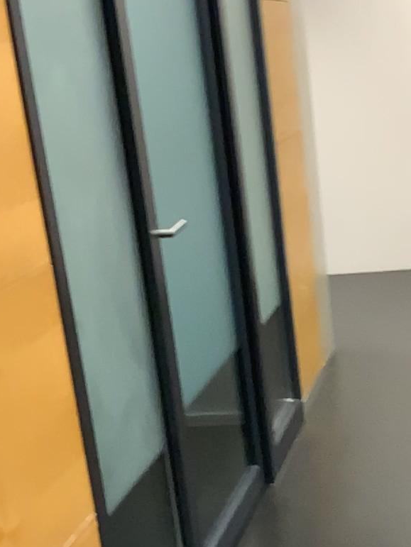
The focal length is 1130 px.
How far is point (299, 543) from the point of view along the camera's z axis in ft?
10.9

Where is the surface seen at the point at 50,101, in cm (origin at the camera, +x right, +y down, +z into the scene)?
(-29, -32, 224)

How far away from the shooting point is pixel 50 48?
2277 millimetres

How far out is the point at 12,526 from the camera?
1879 mm

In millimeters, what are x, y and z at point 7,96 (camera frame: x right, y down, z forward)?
(-338, -301, 2043)

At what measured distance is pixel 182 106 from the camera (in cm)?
360

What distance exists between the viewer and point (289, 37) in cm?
456

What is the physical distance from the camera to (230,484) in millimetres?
3393

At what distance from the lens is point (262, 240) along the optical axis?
4.21 m

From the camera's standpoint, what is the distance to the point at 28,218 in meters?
2.08

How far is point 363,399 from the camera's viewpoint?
4552 mm

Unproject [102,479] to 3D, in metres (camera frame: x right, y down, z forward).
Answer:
(-0.21, 0.42, 2.30)
